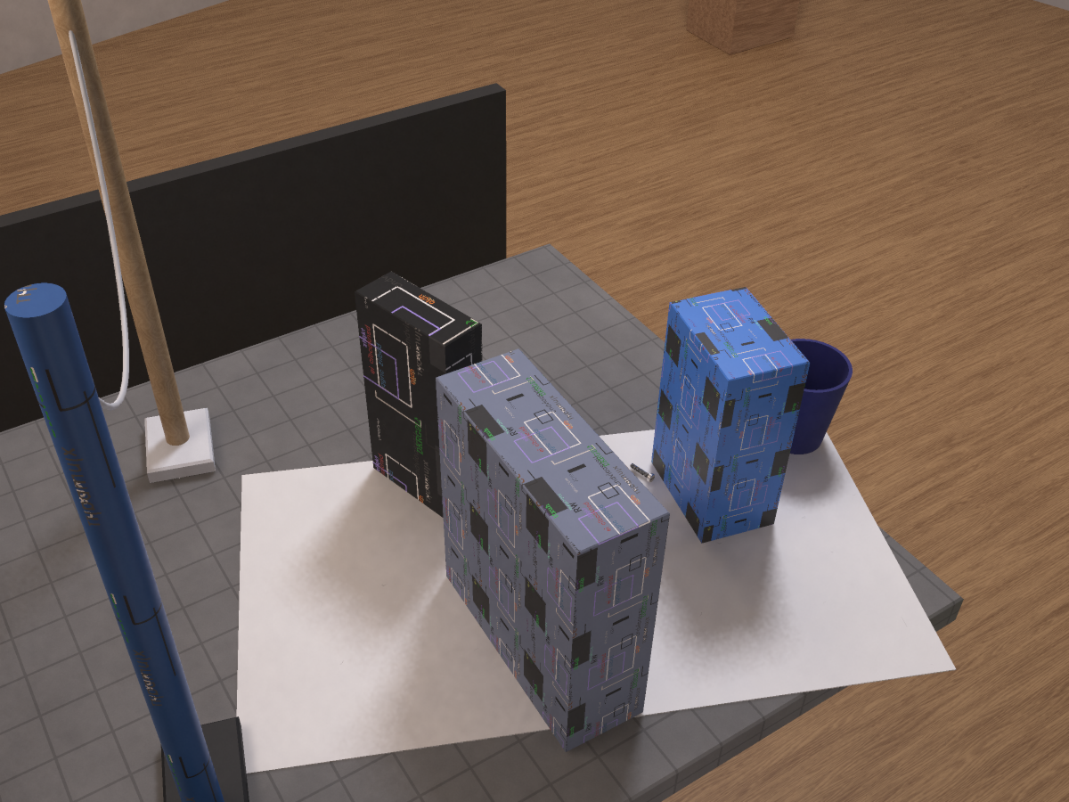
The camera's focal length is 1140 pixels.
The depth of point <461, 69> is 3.42 m.
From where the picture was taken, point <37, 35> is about 3.38 m away.
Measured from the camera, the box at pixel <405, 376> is 0.84 m away.
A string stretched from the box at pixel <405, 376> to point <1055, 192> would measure 2.59 m.
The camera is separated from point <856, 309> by 2.53 m.
